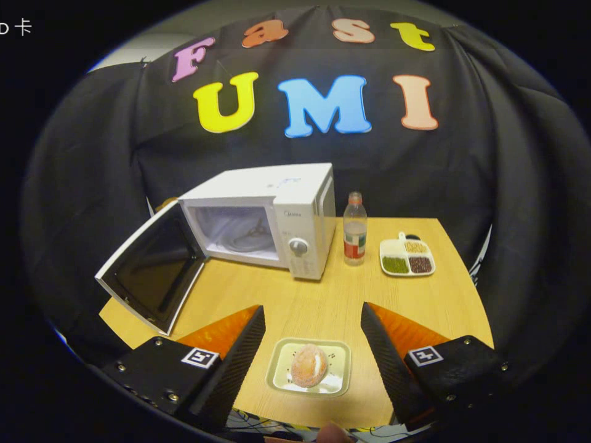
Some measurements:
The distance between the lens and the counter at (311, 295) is 452 mm.
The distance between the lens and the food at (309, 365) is 252 mm.
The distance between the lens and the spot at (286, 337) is 350 mm.
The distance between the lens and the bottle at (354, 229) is 460 mm.
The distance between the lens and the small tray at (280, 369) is 277 mm.
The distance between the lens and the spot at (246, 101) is 627 mm.
